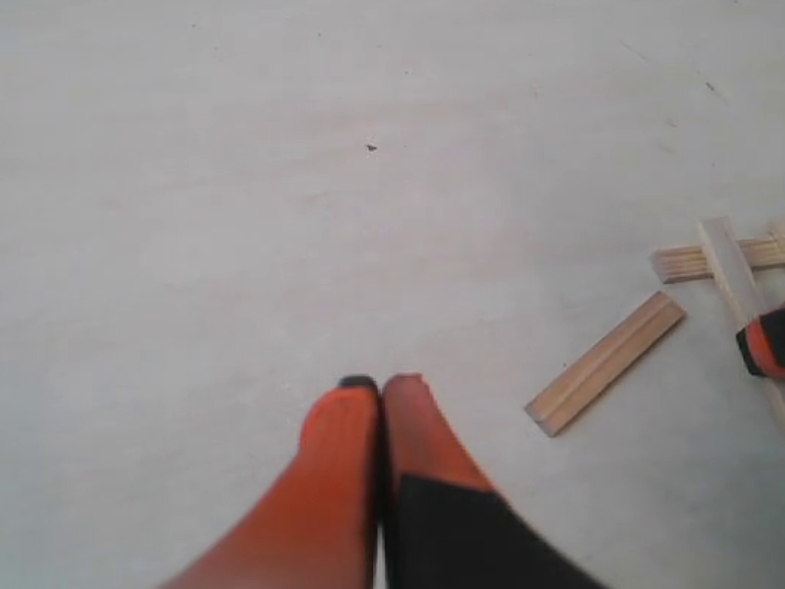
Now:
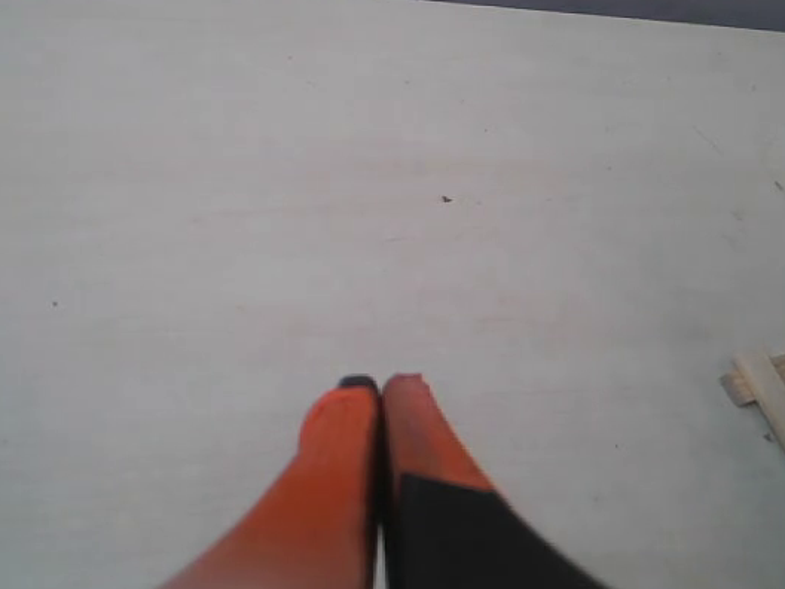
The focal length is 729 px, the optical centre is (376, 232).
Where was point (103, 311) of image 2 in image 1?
[22, 308]
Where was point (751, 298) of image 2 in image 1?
[689, 201]
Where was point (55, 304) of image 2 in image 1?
out of view
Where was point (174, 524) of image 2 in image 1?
[117, 507]
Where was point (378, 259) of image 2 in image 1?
[305, 217]
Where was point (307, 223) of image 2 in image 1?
[228, 191]
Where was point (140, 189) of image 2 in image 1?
[49, 180]
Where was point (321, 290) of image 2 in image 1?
[249, 256]
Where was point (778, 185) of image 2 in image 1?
[709, 86]
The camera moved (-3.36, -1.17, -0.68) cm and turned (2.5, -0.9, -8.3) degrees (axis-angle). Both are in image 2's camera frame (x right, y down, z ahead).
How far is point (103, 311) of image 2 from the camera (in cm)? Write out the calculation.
Match in image 1: (22, 308)
Lens distortion: small
Corrected for the turn = (22, 308) rotated by (-2.5, 0.9, 8.3) degrees = (25, 288)
Parallax in x = 25 - 103 = -78 px
Pixels from centre = 25 - 376 = -351 px
Depth = (focal length * move right - pixels from centre * move ahead) / parallax = (729 * (-3.36) - (-351) * (-0.68)) / (-78) = (-2449.44 - 238.68) / (-78) = -2688.12 / (-78) = 34.5 cm
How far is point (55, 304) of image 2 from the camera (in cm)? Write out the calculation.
Match in image 1: out of view, so can't triangulate
Depth by eye: about 35.2 cm
